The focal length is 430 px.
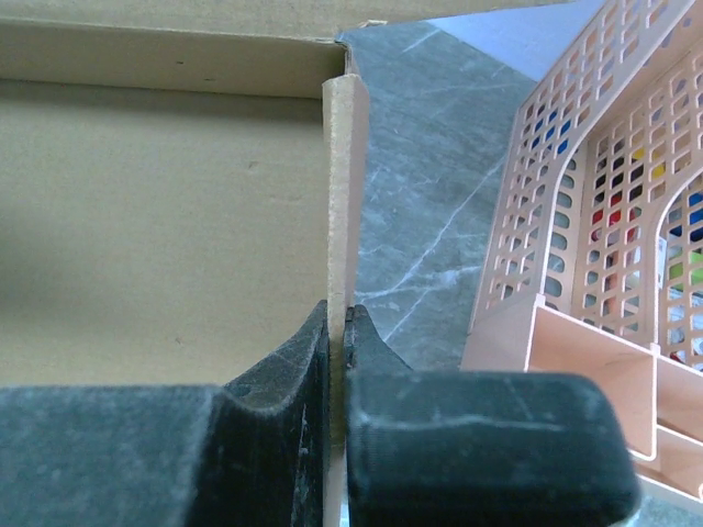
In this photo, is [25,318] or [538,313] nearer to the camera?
[25,318]

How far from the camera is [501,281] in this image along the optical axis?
1.031 ft

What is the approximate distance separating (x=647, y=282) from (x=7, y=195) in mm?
364

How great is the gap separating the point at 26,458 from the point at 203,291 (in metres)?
0.16

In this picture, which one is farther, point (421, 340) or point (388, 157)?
point (388, 157)

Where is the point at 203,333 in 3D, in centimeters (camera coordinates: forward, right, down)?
(18.2, -6.6, 3.1)

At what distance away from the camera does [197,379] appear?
17.9 cm

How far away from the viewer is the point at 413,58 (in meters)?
0.44

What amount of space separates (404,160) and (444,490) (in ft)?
1.22

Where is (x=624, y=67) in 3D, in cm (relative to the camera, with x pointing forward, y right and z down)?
(26.6, 16.5, -12.0)

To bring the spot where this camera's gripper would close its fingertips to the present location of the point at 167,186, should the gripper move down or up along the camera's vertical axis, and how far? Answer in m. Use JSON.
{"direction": "up", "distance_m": 0.049}

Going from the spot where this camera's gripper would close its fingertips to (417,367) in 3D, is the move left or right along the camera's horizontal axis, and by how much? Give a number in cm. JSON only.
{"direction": "right", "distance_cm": 4.5}

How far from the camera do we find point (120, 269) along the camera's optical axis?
18.5cm

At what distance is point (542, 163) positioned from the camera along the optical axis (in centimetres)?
33.0

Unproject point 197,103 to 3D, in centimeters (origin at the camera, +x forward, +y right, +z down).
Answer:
(18.7, -7.1, -6.8)

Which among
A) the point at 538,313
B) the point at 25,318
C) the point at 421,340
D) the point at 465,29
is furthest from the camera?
the point at 465,29

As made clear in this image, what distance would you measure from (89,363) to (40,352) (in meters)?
0.02

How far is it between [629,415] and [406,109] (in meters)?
0.30

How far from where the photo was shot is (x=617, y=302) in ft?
1.01

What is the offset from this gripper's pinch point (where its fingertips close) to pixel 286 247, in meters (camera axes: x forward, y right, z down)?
(0.037, -0.029, -0.022)

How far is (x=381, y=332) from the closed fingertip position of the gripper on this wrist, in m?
0.17

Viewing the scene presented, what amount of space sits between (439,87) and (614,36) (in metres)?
0.17

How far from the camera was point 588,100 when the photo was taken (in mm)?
299

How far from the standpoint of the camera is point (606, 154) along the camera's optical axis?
40.1 centimetres

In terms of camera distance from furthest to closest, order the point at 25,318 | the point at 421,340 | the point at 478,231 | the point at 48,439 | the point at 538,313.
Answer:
the point at 478,231 > the point at 421,340 > the point at 538,313 > the point at 25,318 > the point at 48,439

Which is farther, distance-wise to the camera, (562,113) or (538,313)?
(562,113)

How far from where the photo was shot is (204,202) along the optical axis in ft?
0.62
